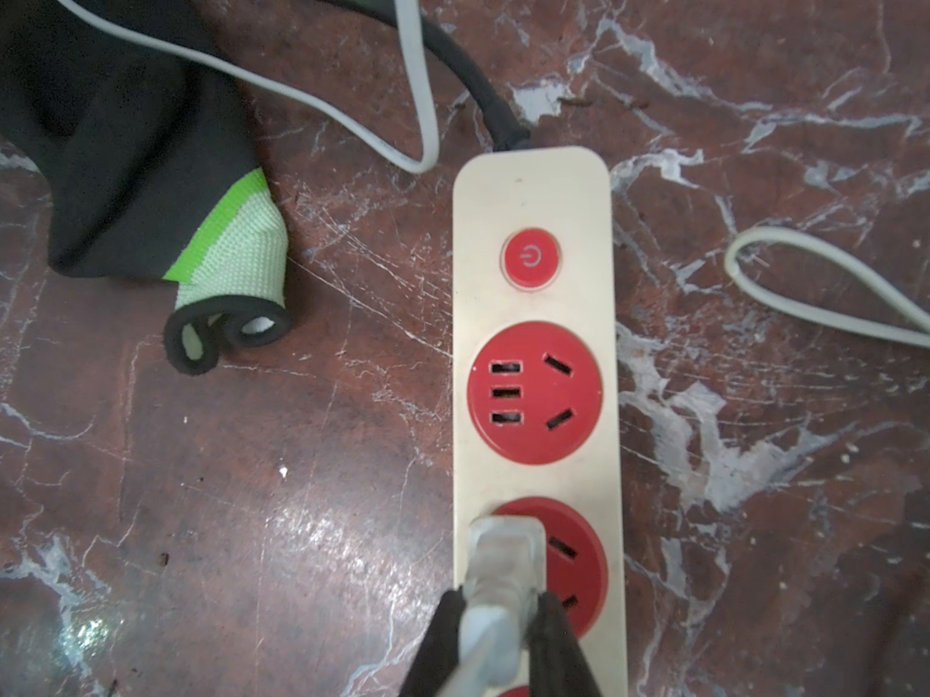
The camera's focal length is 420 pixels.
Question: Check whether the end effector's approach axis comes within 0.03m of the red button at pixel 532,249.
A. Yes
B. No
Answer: B. No

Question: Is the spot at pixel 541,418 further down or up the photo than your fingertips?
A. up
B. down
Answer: A. up

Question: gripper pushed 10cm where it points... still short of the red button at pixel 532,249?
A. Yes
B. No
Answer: B. No

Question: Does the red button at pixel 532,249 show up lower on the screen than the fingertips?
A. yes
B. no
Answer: B. no

